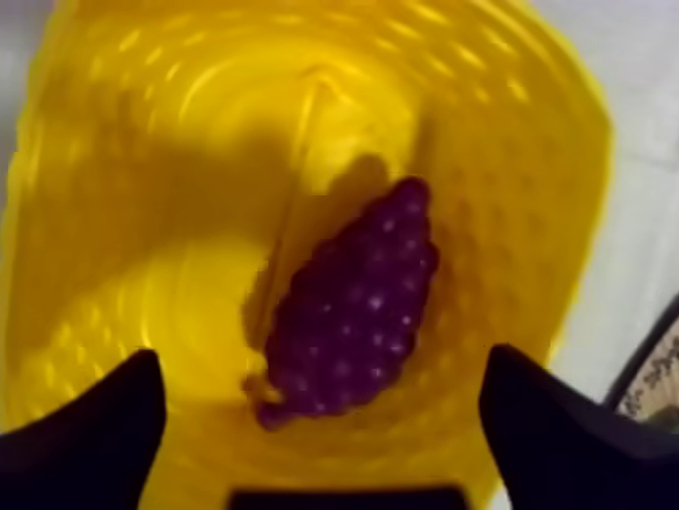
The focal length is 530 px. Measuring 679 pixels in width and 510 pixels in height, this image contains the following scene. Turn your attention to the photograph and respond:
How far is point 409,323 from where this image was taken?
0.234 meters

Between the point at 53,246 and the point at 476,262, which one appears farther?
the point at 476,262

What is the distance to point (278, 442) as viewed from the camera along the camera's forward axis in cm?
26.3

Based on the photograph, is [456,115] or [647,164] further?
[647,164]

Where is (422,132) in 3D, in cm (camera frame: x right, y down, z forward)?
(4.1, -6.1, 25.4)

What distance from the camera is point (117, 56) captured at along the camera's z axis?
17.6 cm

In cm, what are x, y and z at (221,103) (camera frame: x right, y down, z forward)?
(-5.7, -7.4, 24.4)

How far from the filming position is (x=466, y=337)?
22.4cm

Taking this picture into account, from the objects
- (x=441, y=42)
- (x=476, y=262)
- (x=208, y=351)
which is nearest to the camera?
(x=441, y=42)

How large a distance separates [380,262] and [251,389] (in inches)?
4.24

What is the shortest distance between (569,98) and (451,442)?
147mm

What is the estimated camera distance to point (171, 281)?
0.259 m

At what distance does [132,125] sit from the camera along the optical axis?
0.214 metres

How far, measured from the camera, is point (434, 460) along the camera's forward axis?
218mm

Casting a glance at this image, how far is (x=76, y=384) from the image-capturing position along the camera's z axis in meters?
0.208

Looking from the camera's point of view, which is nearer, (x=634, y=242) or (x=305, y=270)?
(x=305, y=270)

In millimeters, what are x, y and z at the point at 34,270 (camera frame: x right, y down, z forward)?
(-109, 5, 165)

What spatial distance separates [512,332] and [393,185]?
3.55 inches

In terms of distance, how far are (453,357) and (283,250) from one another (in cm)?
9.7

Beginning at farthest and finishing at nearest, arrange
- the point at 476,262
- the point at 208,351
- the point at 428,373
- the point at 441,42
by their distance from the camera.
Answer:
the point at 208,351
the point at 428,373
the point at 476,262
the point at 441,42

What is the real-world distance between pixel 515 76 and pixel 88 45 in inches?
6.09

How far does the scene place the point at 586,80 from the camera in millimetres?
149

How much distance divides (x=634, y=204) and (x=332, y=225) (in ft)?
0.600
